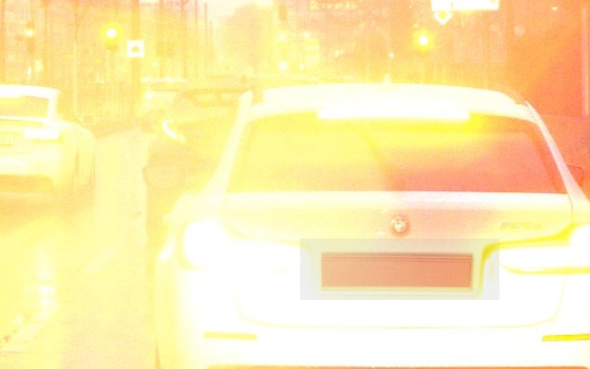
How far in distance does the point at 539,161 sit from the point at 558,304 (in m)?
0.52

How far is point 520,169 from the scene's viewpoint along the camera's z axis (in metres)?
9.27

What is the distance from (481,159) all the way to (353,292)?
0.66 meters

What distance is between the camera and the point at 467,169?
923 cm

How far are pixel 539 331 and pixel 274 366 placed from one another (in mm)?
968

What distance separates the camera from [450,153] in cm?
927

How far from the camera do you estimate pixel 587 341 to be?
365 inches

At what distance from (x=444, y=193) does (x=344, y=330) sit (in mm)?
604

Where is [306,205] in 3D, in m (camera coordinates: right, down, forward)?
(0.04, 0.08, 9.22)

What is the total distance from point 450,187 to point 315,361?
789mm

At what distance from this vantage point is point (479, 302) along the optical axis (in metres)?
9.29

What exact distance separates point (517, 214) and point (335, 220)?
0.66 metres

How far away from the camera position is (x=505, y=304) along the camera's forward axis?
9247 mm

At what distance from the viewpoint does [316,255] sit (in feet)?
30.3

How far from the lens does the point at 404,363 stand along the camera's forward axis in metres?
9.18

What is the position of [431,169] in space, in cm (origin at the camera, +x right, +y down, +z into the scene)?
(49, -5, 923)

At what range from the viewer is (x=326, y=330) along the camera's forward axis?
30.3 ft

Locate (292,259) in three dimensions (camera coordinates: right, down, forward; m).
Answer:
(-0.01, 0.27, 9.21)
